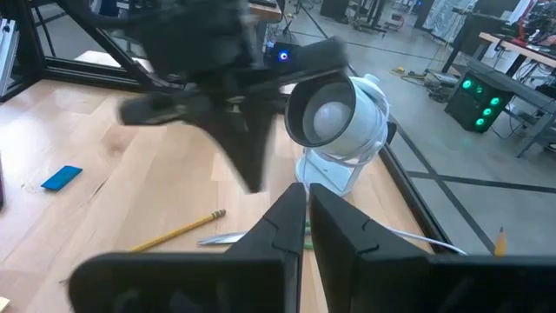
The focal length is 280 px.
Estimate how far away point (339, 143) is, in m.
0.363
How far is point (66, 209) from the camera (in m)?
0.345
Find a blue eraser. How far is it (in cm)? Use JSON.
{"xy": [66, 174], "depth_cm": 38.4}
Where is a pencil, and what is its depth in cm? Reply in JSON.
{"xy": [219, 213], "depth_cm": 38.1}
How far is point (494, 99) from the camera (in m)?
2.582
